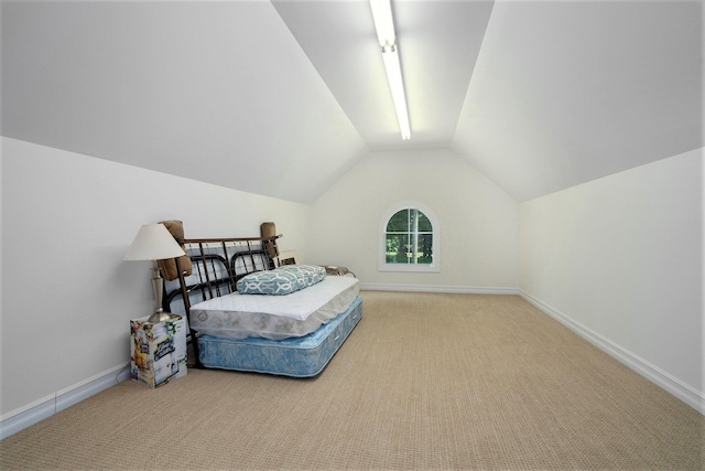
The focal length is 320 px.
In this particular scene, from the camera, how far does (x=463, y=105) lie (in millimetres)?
4117

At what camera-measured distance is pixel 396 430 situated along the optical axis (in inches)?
73.8

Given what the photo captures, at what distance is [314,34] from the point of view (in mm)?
2607

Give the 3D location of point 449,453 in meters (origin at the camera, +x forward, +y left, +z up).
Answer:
(1.68, -0.52, -1.16)

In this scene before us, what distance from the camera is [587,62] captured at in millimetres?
2150

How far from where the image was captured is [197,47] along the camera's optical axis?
217cm

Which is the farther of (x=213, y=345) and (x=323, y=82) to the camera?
(x=323, y=82)

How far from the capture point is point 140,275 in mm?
2676

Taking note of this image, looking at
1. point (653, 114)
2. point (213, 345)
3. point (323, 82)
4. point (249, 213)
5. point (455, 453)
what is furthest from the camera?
point (249, 213)

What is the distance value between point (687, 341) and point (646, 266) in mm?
636

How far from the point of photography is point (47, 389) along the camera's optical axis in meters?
2.02

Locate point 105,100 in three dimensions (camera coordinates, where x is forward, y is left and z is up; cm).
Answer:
(207, 162, 88)

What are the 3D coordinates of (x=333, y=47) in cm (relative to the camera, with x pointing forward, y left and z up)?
(278, 17, 165)

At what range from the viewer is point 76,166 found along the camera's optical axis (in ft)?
7.23

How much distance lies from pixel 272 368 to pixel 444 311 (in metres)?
2.96

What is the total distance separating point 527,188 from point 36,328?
5745 mm

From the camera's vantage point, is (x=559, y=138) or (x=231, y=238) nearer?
(x=559, y=138)

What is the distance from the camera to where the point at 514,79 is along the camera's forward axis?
2.87 metres

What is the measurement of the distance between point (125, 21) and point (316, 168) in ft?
11.8

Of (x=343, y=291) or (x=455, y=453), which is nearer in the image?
(x=455, y=453)

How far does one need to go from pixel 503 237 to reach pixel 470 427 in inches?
187

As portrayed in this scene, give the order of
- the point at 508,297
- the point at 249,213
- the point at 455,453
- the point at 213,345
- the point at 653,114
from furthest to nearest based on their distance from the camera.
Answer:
the point at 508,297 > the point at 249,213 > the point at 213,345 > the point at 653,114 > the point at 455,453

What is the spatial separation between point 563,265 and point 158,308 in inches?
180
